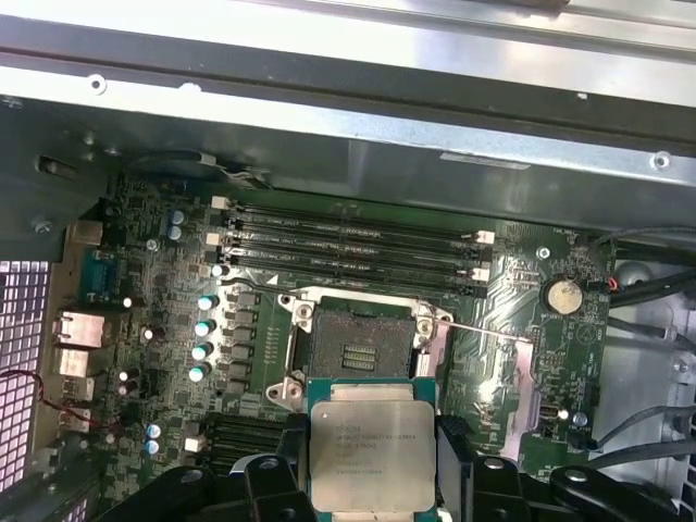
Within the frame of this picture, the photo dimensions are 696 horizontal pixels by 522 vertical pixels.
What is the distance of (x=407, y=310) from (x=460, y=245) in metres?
0.049

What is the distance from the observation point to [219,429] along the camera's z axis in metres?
0.251

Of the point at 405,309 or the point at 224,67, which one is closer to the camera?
the point at 224,67

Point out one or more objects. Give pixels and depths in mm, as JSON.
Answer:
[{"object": "motherboard", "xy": [164, 327], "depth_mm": 255}, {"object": "open socket", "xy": [359, 348], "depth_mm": 252}, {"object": "cpu", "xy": [370, 455], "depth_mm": 148}]

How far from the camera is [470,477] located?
0.353 feet

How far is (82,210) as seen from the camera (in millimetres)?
204

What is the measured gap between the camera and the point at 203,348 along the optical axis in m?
0.249

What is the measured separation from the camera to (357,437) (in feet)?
0.487

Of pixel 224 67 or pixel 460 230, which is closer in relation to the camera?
pixel 224 67

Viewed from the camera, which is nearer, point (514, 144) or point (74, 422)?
point (514, 144)

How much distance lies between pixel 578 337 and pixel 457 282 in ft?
0.265

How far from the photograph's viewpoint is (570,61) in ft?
0.908

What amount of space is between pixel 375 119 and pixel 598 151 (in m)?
0.055

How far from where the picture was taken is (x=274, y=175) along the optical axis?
23.0 cm

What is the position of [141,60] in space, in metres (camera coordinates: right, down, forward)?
(-0.050, -0.050, 0.104)

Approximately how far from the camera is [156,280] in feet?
0.838

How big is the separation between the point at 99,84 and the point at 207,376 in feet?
0.618

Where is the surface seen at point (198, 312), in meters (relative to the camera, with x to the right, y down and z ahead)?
(-0.088, 0.027, 0.255)
